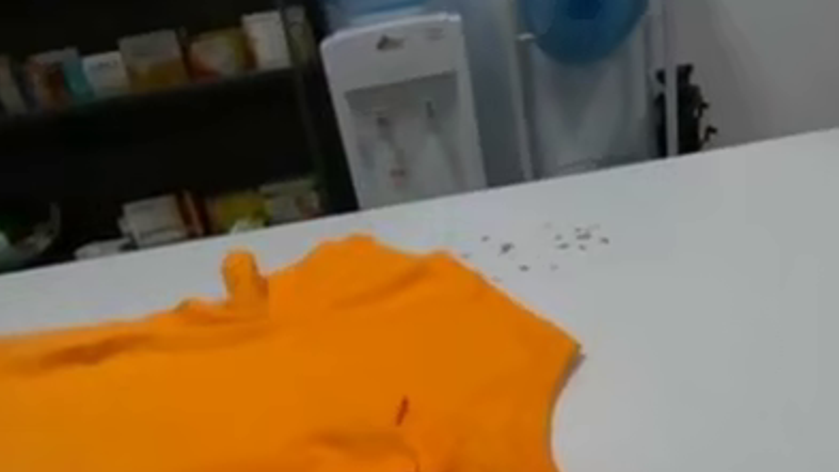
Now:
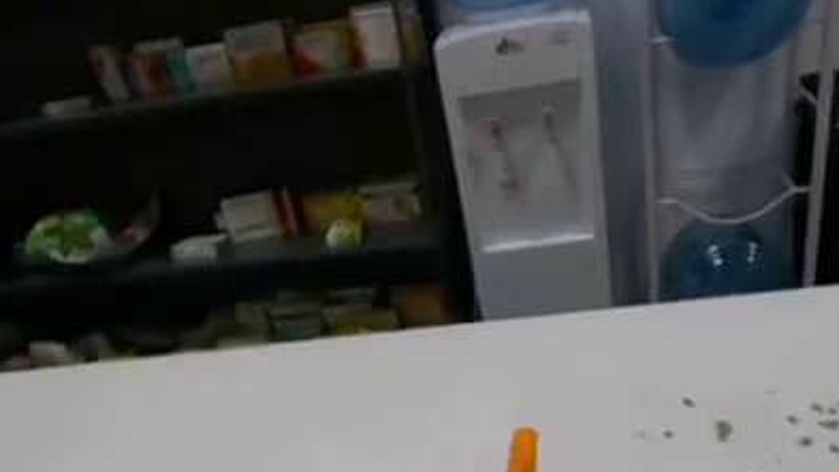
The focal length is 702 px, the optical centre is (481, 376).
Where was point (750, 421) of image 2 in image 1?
[528, 242]
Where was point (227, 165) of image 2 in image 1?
[128, 171]
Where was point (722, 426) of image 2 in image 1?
[507, 247]
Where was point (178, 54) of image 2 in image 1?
[74, 63]
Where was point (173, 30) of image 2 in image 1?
[68, 42]
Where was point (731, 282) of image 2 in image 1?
hidden
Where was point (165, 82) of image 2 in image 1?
[62, 90]
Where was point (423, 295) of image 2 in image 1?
hidden
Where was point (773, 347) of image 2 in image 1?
[558, 204]
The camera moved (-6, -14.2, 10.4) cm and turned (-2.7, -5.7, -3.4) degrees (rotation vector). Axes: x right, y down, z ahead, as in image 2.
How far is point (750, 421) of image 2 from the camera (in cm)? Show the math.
In image 1: (528, 242)
Lens distortion: small
Without the rotation = (528, 242) rotated by (2.7, 5.7, 3.4) degrees = (609, 211)
Parallax in y = 211 − 421 = -210 px
Pixels from centre = 211 − 376 = -165 px
Depth = (focal length × move down − pixels from centre × move ahead) / parallax = (702 × (-14.2) − (-165) × 10.4) / (-210) = (-9968.4 − (-1716)) / (-210) = -8252.4 / (-210) = 39.3 cm
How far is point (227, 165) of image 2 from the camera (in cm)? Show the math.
In image 1: (128, 171)
Lens distortion: small
Without the rotation = (128, 171) rotated by (2.7, 5.7, 3.4) degrees = (220, 126)
Parallax in y = 126 − 165 = -39 px
Pixels from centre = 126 − 376 = -250 px
Depth = (focal length × move down − pixels from centre × move ahead) / parallax = (702 × (-14.2) − (-250) × 10.4) / (-39) = (-9968.4 − (-2600)) / (-39) = -7368.4 / (-39) = 188.9 cm
